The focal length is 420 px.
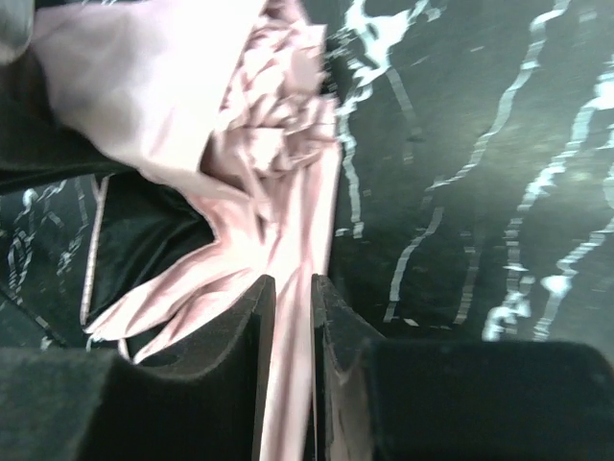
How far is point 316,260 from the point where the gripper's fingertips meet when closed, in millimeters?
38

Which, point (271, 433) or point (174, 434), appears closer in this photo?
point (174, 434)

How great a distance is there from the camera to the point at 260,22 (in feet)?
0.485

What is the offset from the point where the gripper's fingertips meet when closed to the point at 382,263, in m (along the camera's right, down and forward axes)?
(0.039, -0.005, 0.032)

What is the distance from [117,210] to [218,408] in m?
0.137

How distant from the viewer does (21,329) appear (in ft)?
0.985

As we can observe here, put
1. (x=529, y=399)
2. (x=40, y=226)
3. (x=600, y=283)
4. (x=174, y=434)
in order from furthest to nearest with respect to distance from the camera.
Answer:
(x=40, y=226) → (x=600, y=283) → (x=174, y=434) → (x=529, y=399)

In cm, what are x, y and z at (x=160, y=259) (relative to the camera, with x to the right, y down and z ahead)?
(-6.4, 1.3, 18.3)

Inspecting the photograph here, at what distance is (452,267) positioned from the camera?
0.168 m

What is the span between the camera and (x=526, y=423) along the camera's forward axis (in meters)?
0.030

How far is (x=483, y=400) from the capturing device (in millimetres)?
31

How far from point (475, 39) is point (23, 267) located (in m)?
0.312

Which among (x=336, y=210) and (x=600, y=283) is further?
(x=336, y=210)

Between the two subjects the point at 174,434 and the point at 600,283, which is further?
the point at 600,283

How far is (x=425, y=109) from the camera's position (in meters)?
0.171

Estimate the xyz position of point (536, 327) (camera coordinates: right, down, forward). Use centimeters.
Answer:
(8.8, 3.7, 15.6)

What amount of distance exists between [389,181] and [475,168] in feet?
0.113

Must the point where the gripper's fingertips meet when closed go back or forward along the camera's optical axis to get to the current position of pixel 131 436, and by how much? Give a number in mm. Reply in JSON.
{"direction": "back", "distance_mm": 105}

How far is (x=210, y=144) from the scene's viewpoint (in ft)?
0.472

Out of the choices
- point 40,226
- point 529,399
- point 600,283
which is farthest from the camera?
point 40,226

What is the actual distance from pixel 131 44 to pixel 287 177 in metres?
0.076

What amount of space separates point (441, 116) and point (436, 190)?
0.030 meters

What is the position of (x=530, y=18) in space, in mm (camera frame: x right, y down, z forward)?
(83, -79, 153)

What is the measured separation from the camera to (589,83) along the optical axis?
0.146 metres

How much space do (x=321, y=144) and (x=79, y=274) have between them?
18.5 centimetres

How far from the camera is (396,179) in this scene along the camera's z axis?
0.177m

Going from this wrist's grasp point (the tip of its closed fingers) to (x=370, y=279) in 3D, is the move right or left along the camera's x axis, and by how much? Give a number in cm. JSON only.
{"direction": "right", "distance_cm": 3.4}
